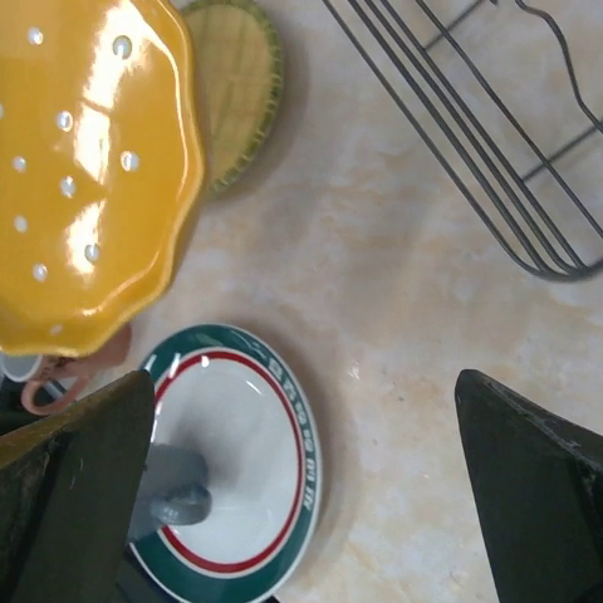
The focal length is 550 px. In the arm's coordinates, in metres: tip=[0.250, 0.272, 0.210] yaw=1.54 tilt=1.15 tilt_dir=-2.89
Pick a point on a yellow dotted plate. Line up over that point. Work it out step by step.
Yellow dotted plate: pixel (43, 179)
Spot straight below the gripper: (489, 398)
Offset right in the image ≈ -0.147 m
Offset up in the image ≈ 0.097 m
Image right, in the arm's axes = (cos(yaw), sin(yaw)) = (cos(1.54), sin(1.54)) = (0.031, 1.000)
Image up, in the arm's axes = (-sin(yaw), cos(yaw)) = (-1.000, 0.031)
Move = offset right * image right + offset up * image up = -0.147 * (0.031, 1.000) + 0.097 * (-1.000, 0.031) = (-0.102, -0.144) m
New position = tip + move = (0.250, 0.272) + (-0.102, -0.144) = (0.148, 0.128) m
Length of the move = sqrt((-0.102)^2 + (-0.144)^2) = 0.176 m
Lined up before moving (within 0.02 m)? 0.176 >= 0.02, so no
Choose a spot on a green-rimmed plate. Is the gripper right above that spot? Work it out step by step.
Green-rimmed plate: pixel (231, 402)
Spot straight below the gripper: (489, 398)
Offset right in the image ≈ -0.187 m
Offset up in the image ≈ -0.001 m
Image right, in the arm's axes = (cos(yaw), sin(yaw)) = (cos(1.54), sin(1.54)) = (0.031, 1.000)
Image up, in the arm's axes = (-sin(yaw), cos(yaw)) = (-1.000, 0.031)
Move = offset right * image right + offset up * image up = -0.187 * (0.031, 1.000) + (-0.001) * (-1.000, 0.031) = (-0.005, -0.187) m
New position = tip + move = (0.250, 0.272) + (-0.005, -0.187) = (0.245, 0.085) m
Length of the move = sqrt((-0.005)^2 + (-0.187)^2) = 0.187 m
Lined up (within 0.02 m)? 0.187 >= 0.02, so no
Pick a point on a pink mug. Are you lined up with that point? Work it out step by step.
Pink mug: pixel (28, 369)
Spot straight below the gripper: (489, 398)
Offset right in the image ≈ -0.333 m
Offset up in the image ≈ 0.024 m
Image right, in the arm's axes = (cos(yaw), sin(yaw)) = (cos(1.54), sin(1.54)) = (0.031, 1.000)
Image up, in the arm's axes = (-sin(yaw), cos(yaw)) = (-1.000, 0.031)
Move = offset right * image right + offset up * image up = -0.333 * (0.031, 1.000) + 0.024 * (-1.000, 0.031) = (-0.034, -0.332) m
New position = tip + move = (0.250, 0.272) + (-0.034, -0.332) = (0.216, -0.060) m
Length of the move = sqrt((-0.034)^2 + (-0.332)^2) = 0.334 m
Lined up (within 0.02 m)? 0.334 >= 0.02, so no
